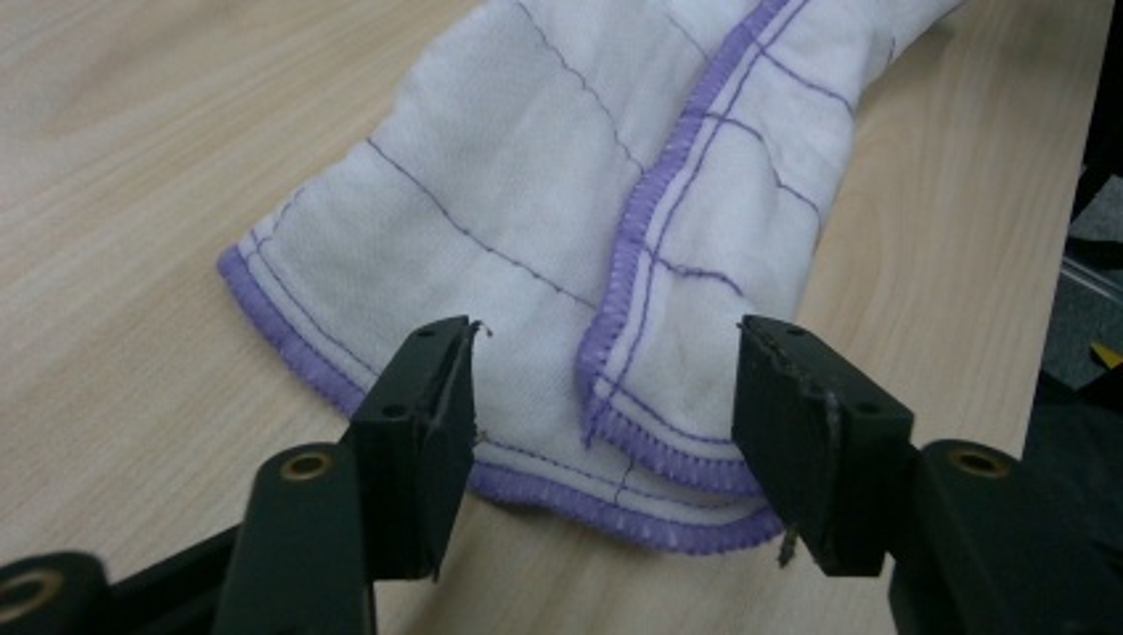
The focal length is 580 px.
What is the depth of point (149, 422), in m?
0.111
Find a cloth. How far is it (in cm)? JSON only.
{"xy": [578, 199], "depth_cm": 14.2}
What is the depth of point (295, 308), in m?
0.123
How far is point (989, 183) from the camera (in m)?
0.193
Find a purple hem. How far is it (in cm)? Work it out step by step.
Pixel: (517, 488)
Endpoints: (476, 491), (769, 536)
Size in pixels = sqrt((769 - 476)^2 + (536 - 491)^2) = 296 px
Physical size: about 6.0 cm
Distance = focal length * physical size / size in pixels = 580 * 6.0 / 296 = 11.8 cm
